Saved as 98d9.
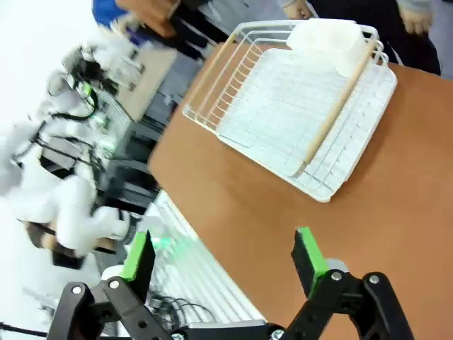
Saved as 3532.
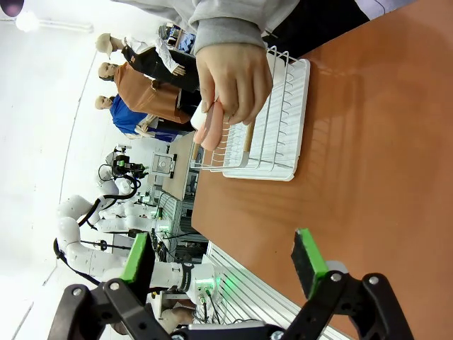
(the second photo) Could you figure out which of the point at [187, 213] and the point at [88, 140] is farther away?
point at [88, 140]
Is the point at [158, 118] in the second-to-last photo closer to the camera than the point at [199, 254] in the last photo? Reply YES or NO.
YES
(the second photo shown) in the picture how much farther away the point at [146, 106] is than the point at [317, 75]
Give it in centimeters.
185.9
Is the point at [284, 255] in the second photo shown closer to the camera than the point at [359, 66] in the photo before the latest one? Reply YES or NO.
NO
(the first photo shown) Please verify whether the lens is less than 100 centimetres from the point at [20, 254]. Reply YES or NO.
NO
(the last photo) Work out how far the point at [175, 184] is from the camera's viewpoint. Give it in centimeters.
246.1
